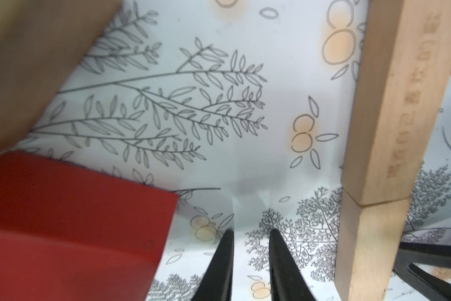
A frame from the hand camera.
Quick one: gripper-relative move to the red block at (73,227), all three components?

Left: 1.9 inches; up: 1.6 inches; back: 1.0 inches

